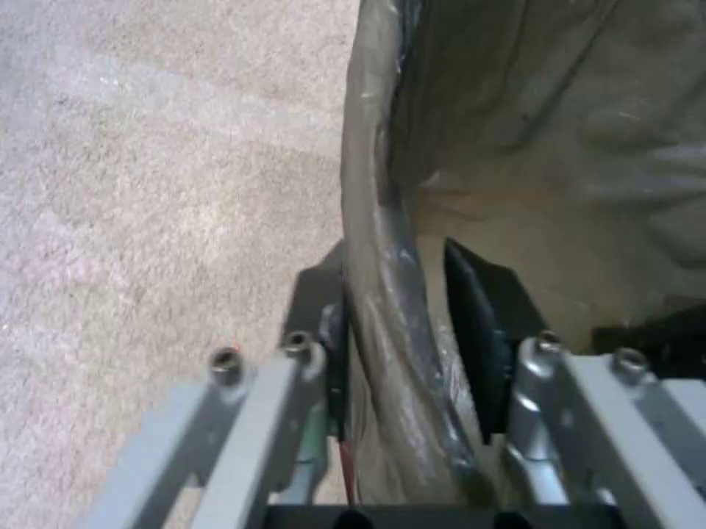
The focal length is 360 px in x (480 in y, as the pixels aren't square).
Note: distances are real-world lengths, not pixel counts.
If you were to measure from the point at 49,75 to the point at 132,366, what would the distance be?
0.244 meters

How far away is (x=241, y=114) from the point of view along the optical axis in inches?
14.77

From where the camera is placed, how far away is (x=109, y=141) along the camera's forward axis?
338 millimetres

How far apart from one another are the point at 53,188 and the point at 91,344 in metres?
0.117

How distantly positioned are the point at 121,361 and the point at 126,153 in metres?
0.148

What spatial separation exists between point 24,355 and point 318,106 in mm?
306

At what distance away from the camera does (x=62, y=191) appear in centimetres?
31.6

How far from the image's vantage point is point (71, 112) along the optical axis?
1.121ft

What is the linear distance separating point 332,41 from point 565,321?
33.9 cm

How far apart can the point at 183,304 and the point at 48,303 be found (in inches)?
4.09

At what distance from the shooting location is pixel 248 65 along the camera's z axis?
0.396 m

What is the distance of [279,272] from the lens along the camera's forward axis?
0.327m

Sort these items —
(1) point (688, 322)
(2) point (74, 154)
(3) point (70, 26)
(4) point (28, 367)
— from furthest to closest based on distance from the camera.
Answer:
(3) point (70, 26) > (2) point (74, 154) > (4) point (28, 367) > (1) point (688, 322)

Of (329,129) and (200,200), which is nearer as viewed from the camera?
(200,200)

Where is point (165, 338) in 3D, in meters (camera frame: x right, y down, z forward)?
(-0.152, 0.043, 0.293)

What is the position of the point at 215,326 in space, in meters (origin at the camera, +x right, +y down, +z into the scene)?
(-0.115, 0.037, 0.301)

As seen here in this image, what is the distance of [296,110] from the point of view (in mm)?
389

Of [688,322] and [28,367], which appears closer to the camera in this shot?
[688,322]

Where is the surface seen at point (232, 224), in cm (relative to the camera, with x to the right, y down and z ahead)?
(-11.1, -3.0, 33.4)

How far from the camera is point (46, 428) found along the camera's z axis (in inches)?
10.42

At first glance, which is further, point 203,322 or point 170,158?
point 170,158

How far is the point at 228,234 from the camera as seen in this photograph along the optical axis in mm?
330

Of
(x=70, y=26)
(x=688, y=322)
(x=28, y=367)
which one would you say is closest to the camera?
(x=688, y=322)
